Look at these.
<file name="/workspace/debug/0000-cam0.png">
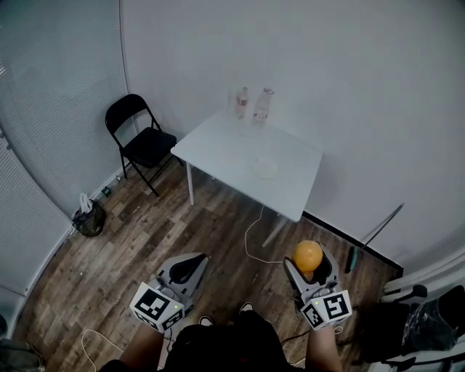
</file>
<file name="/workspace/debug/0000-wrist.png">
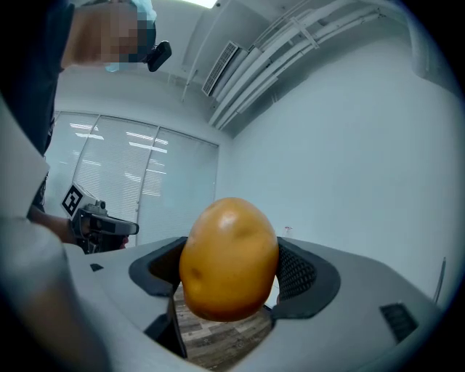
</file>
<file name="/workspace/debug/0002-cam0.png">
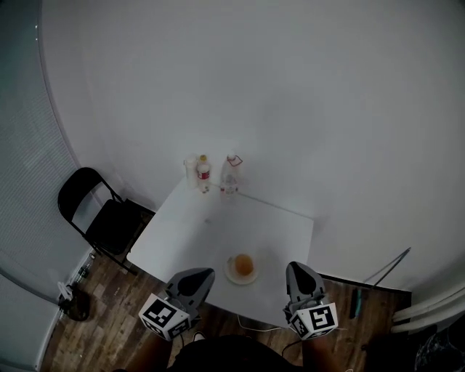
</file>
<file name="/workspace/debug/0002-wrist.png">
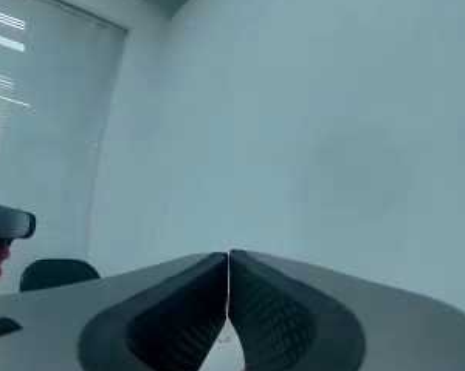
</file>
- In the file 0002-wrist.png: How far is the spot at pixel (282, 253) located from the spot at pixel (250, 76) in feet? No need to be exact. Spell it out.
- Two feet.
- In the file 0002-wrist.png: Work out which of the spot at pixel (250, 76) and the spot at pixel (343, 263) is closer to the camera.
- The spot at pixel (343, 263).
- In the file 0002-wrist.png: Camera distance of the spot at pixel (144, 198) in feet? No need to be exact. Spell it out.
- Four feet.
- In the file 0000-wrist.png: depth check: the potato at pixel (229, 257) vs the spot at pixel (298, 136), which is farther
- The spot at pixel (298, 136).
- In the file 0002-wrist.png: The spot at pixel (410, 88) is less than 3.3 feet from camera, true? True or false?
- True.
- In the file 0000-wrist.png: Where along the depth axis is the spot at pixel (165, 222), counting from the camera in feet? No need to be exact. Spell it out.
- Four feet.
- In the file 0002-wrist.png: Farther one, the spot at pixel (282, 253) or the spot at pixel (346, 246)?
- The spot at pixel (282, 253).
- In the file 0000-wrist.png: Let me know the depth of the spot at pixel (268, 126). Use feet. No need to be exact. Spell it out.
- Five feet.
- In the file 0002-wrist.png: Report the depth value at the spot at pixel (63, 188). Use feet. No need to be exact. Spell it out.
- Four feet.
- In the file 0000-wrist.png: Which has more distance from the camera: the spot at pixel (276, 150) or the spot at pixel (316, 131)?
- The spot at pixel (276, 150).
